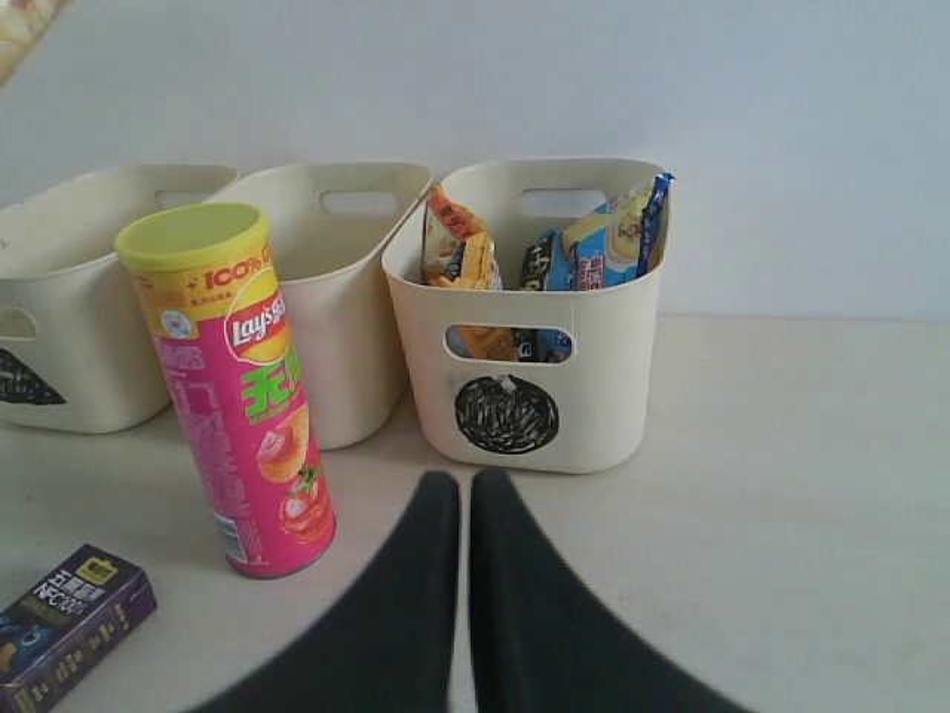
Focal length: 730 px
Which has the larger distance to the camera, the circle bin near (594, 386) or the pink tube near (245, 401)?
The circle bin is farther.

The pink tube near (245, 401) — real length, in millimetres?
It measures roughly 218 mm.

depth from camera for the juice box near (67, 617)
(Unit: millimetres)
About 385 mm.

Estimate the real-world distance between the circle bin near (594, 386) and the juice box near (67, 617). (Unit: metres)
It's about 0.312 m.

